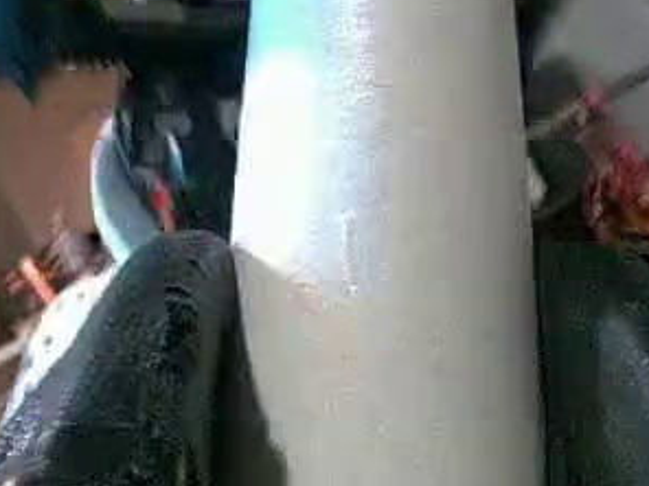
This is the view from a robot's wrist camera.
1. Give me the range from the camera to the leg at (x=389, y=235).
The z-distance from the camera to the leg at (x=389, y=235) is 4.0in.
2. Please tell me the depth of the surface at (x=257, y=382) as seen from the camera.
Looking through the camera, the surface at (x=257, y=382) is about 3.9in away.
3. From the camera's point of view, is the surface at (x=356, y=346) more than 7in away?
No
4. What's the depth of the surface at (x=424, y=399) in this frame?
From where the picture was taken, the surface at (x=424, y=399) is about 3.7in away.
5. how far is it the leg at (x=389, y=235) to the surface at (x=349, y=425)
Straight-line distance, the leg at (x=389, y=235) to the surface at (x=349, y=425): 0.9in.
